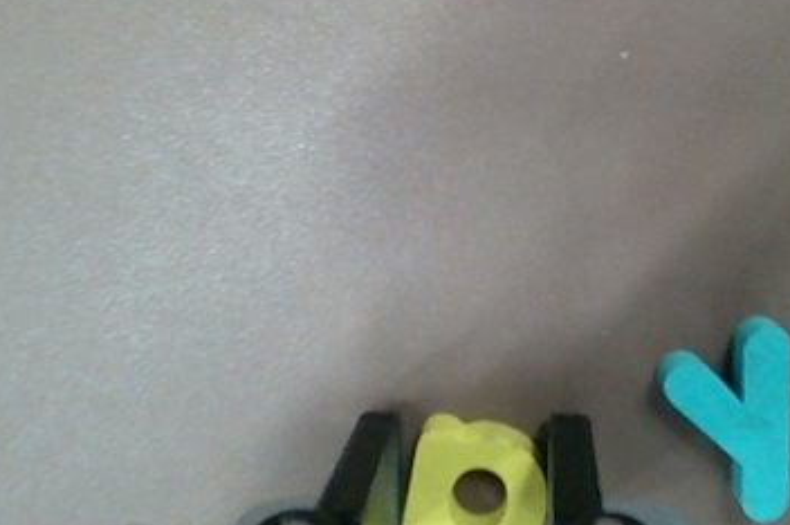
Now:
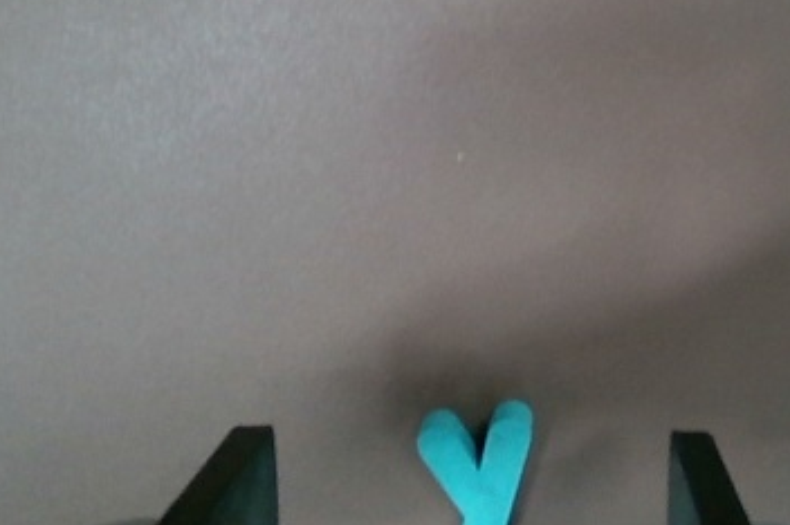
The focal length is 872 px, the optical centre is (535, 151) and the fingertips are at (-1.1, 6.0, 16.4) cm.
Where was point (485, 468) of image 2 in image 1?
[749, 399]
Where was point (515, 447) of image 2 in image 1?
[778, 366]
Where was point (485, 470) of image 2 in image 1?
[750, 400]
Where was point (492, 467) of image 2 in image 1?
[757, 396]
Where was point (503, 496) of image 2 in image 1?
[779, 427]
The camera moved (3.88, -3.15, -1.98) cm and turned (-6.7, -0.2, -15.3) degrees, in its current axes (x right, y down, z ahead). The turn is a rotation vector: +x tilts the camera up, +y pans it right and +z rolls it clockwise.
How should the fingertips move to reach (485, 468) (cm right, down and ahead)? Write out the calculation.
Same point in image 1: (749, 399)
Lens distortion: small
Corrected for the turn = (749, 399) rotated by (6.7, 0.2, 15.3) degrees = (688, 339)
Parallax in x = 688 - 485 = 203 px
Pixels from centre = 688 - 535 = 153 px
Depth = (focal length * move right - pixels from centre * move ahead) / parallax = (872 * 3.88 - 153 * (-1.98)) / 203 = (3383.36 - (-302.94)) / 203 = 3686.3 / 203 = 18.2 cm
Right of the camera = (x - centre x) * depth / focal length = (485 - 535) * 18.2 / 872 = -1.0 cm
Down from the camera = (y - centre y) * depth / focal length = (468 - 151) * 18.2 / 872 = 6.6 cm
Offset = (right, down, depth) - fingertips = (-1.0, 6.6, 18.2) - (-1.1, 6.0, 16.4) = (0.1, 0.6, 1.8) cm
Between the fingers? no
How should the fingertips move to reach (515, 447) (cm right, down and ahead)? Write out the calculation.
Same point in image 1: (778, 366)
Lens distortion: small
Corrected for the turn = (778, 366) rotated by (6.7, 0.2, 15.3) degrees = (725, 317)
Parallax in x = 725 - 515 = 210 px
Pixels from centre = 725 - 535 = 190 px
Depth = (focal length * move right - pixels from centre * move ahead) / parallax = (872 * 3.88 - 190 * (-1.98)) / 210 = (3383.36 - (-376.2)) / 210 = 3759.56 / 210 = 17.9 cm
Right of the camera = (x - centre x) * depth / focal length = (515 - 535) * 17.9 / 872 = -0.4 cm
Down from the camera = (y - centre y) * depth / focal length = (447 - 151) * 17.9 / 872 = 6.1 cm
Offset = (right, down, depth) - fingertips = (-0.4, 6.1, 17.9) - (-1.1, 6.0, 16.4) = (0.7, 0.1, 1.5) cm
Between the fingers? maybe
